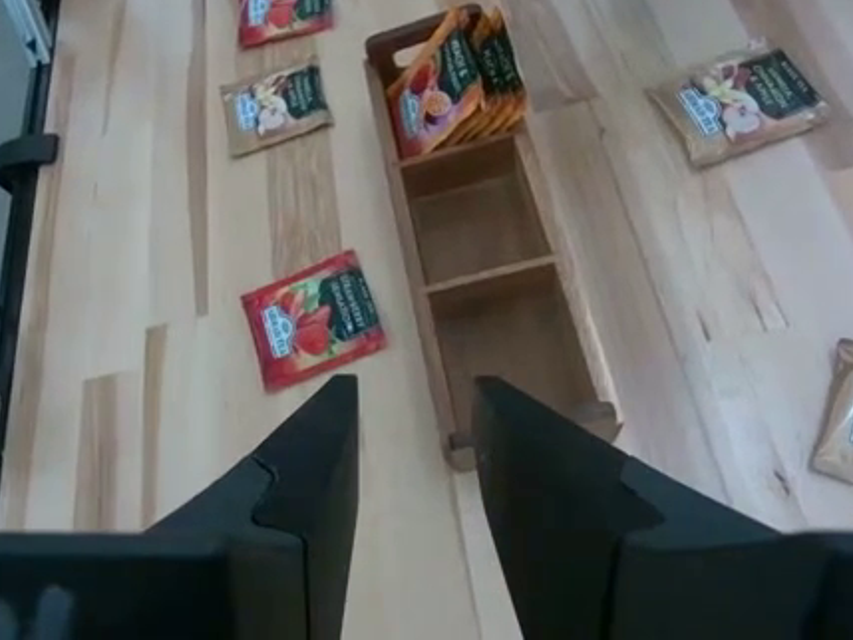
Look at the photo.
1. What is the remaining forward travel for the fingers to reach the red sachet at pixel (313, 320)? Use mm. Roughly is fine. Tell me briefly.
250 millimetres in the pointing direction.
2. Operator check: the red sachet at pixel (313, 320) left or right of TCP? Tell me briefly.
The red sachet at pixel (313, 320)? left.
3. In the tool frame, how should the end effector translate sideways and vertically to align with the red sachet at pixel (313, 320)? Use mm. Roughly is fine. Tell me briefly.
Go 35 millimetres to the left and 96 millimetres down.
